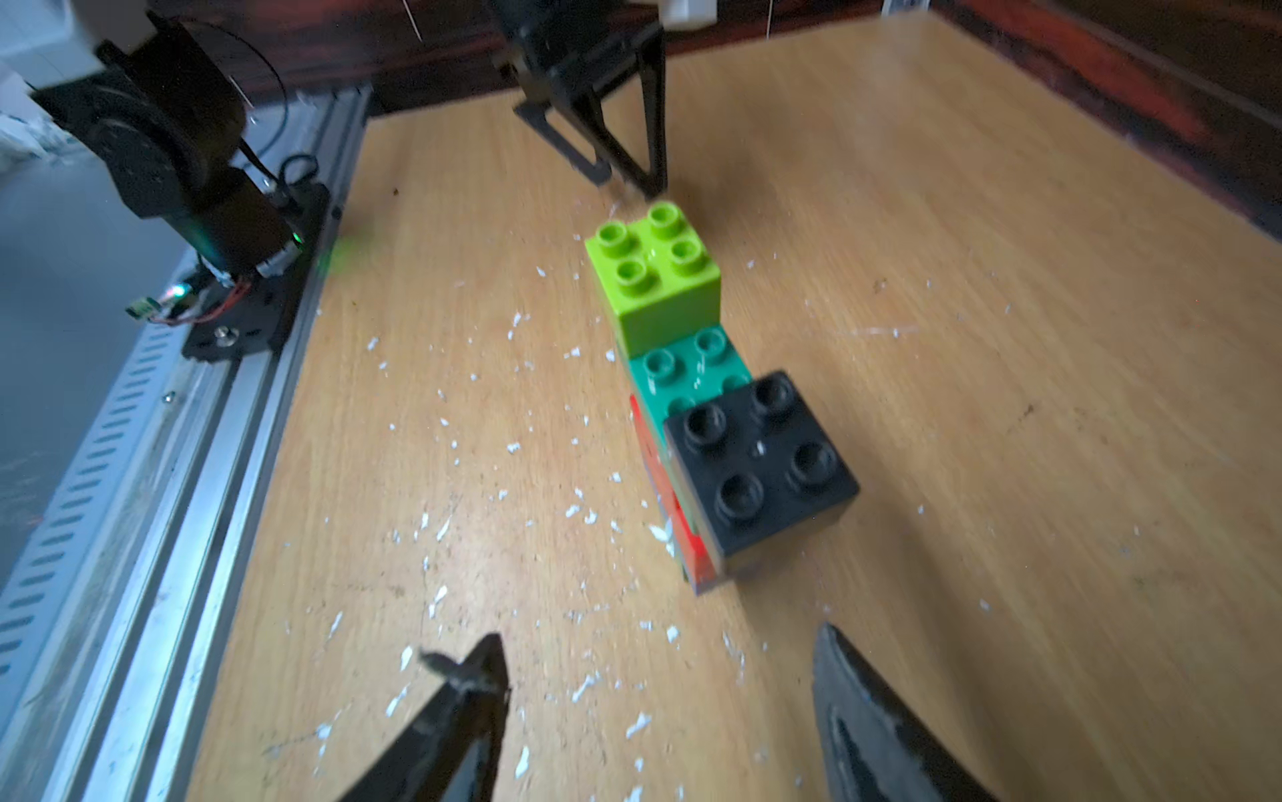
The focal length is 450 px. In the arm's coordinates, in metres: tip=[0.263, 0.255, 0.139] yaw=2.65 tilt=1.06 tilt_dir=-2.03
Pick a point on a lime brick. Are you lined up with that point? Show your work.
Lime brick: at (656, 269)
Where the gripper would land if lowered straight down: (668, 690)
Error right in the picture ≈ 0.002 m
Error up in the picture ≈ 0.087 m
Picture right, in the arm's axes = (cos(yaw), sin(yaw)) = (cos(2.65), sin(2.65)) = (-0.882, 0.472)
Picture up, in the arm's axes = (-sin(yaw), cos(yaw)) = (-0.472, -0.882)
Move = error right * picture right + error up * picture up = 0.002 * (-0.882, 0.472) + 0.087 * (-0.472, -0.882) = (-0.043, -0.076) m
Target = tip + move = (0.263, 0.255) + (-0.043, -0.076) = (0.220, 0.179) m
Distance to move = sqrt((-0.043)^2 + (-0.076)^2) = 0.087 m
Lined up (within 0.02 m)? 0.087 >= 0.02, so no
